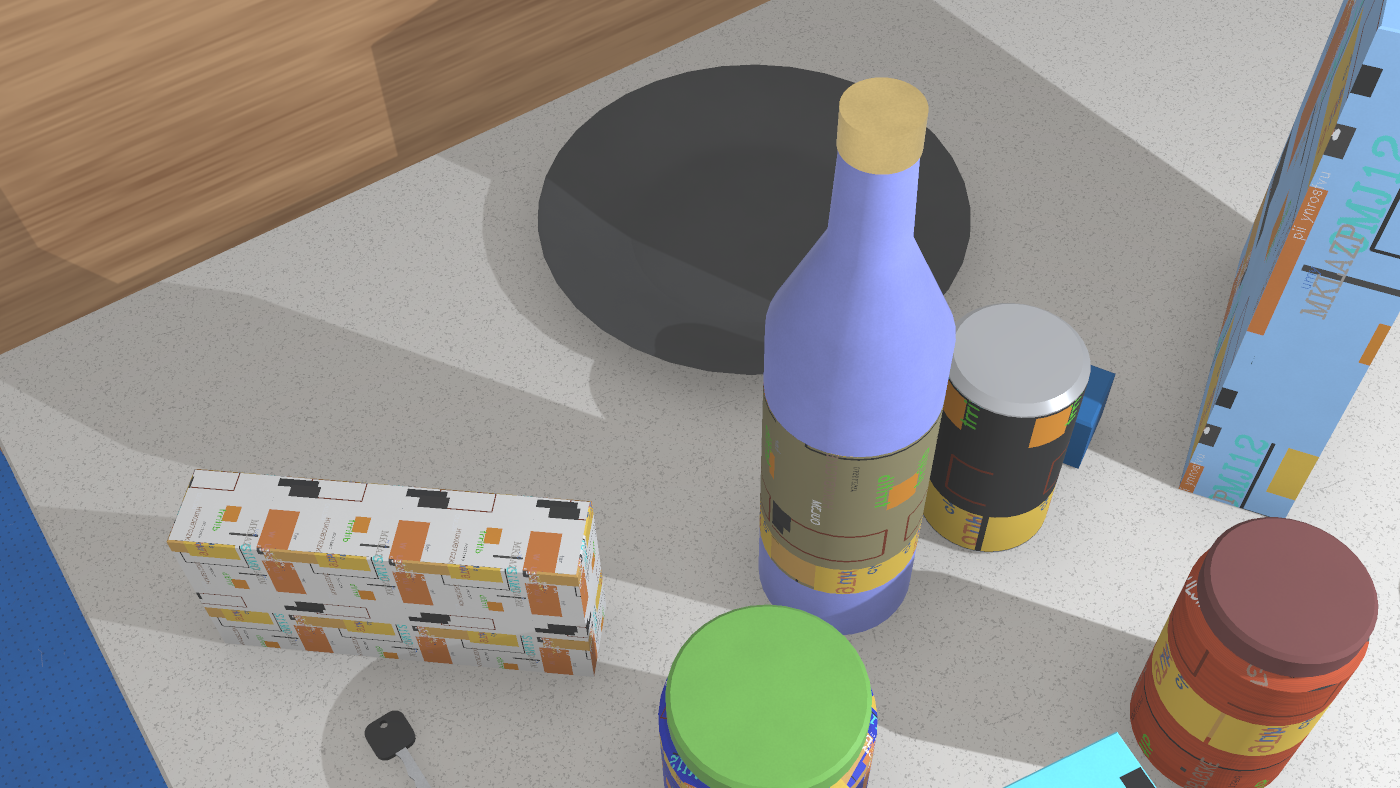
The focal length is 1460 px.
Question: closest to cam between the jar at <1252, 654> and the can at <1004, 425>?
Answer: The jar

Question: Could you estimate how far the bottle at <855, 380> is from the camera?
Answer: 55.4 cm

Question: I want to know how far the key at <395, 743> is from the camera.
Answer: 67.3 cm

